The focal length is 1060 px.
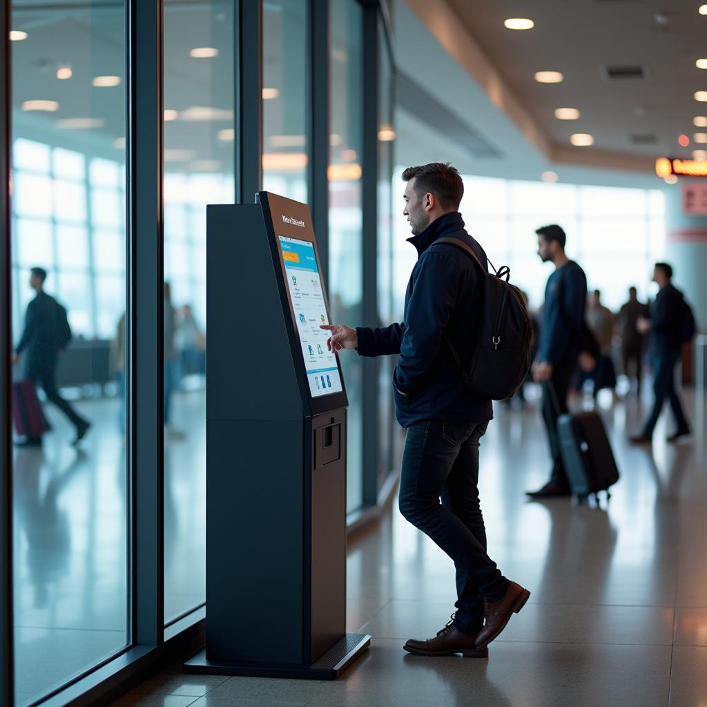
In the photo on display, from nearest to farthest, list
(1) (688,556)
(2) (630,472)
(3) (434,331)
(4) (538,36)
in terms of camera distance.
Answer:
(3) (434,331), (1) (688,556), (2) (630,472), (4) (538,36)

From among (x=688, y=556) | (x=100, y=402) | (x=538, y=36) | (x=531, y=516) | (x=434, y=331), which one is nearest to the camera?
(x=434, y=331)

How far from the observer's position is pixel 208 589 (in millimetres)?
3449

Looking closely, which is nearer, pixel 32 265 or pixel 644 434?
pixel 32 265

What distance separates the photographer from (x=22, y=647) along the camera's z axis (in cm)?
325

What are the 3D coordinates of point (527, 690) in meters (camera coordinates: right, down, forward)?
(0.54, 1.05, 3.30)

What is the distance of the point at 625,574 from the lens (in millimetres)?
4922

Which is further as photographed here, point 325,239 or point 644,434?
point 644,434

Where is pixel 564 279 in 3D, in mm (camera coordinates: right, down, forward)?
(1293, -451, 6512)

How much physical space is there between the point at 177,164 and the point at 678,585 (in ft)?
11.8

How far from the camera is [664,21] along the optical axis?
8.90m

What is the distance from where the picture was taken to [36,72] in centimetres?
399

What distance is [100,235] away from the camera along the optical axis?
14.6ft

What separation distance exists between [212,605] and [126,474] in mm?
516

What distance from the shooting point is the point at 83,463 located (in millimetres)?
6305

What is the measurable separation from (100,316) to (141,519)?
3.06 feet

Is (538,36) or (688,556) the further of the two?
(538,36)

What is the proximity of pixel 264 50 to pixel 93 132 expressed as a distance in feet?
3.48

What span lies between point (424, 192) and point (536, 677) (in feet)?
5.33

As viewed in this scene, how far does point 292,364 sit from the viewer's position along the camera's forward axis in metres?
3.37

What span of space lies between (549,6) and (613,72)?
2.92m

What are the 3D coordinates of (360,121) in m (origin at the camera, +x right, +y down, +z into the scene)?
(0.05, -1.54, 7.05)

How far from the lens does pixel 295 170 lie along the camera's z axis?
18.2 ft
